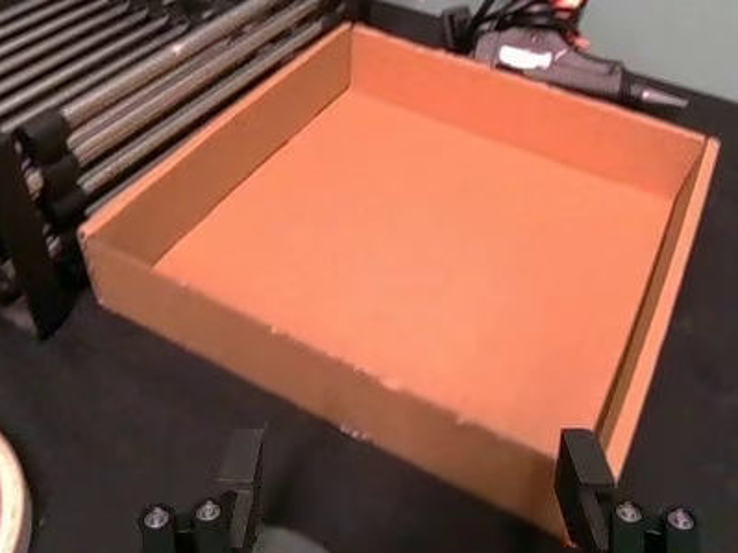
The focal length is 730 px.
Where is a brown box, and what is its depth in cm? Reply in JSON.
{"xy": [430, 245], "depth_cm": 32.6}
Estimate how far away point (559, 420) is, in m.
0.26
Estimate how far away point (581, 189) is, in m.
0.36
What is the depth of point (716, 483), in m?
0.25
